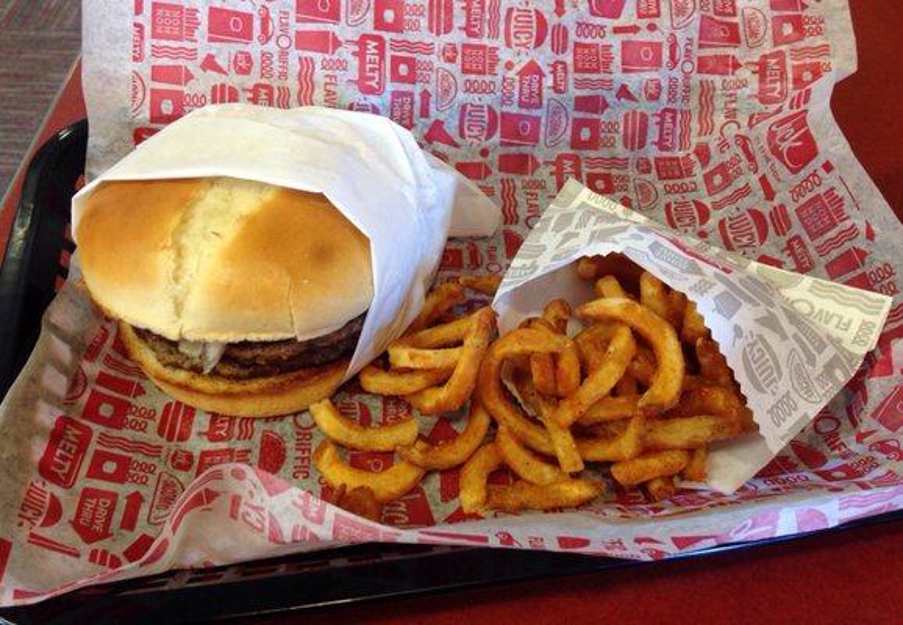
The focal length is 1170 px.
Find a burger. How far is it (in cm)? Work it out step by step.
Position in the image: (228, 288)
Endpoints: (78, 228), (356, 341)
Size in the image = sqrt((356 - 78)^2 + (341 - 228)^2) = 300 px
Actual size: about 11.4 cm
Depth = focal length * actual size / size in the image = 1170 * 11.4 / 300 = 44.5 cm
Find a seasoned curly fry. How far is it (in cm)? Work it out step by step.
Position in the image: (658, 342)
Endpoints: (614, 299), (678, 397)
Size in the image = sqrt((678 - 614)^2 + (397 - 299)^2) = 117 px
Actual size: about 4.3 cm
Depth = focal length * actual size / size in the image = 1170 * 4.3 / 117 = 43.0 cm
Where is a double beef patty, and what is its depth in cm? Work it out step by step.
Position in the image: (261, 353)
Endpoints: (157, 358), (353, 347)
Size in the image = sqrt((353 - 157)^2 + (358 - 347)^2) = 196 px
Actual size: about 7.6 cm
Depth = focal length * actual size / size in the image = 1170 * 7.6 / 196 = 45.4 cm
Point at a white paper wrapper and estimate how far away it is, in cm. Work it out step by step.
Position in the image: (341, 174)
Endpoints: (169, 127), (491, 233)
Size in the image = sqrt((491 - 169)^2 + (233 - 127)^2) = 339 px
Actual size: about 13.6 cm
Depth = focal length * actual size / size in the image = 1170 * 13.6 / 339 = 46.9 cm
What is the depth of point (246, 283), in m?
0.432
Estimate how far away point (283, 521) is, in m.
0.372
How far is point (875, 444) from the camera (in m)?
0.441
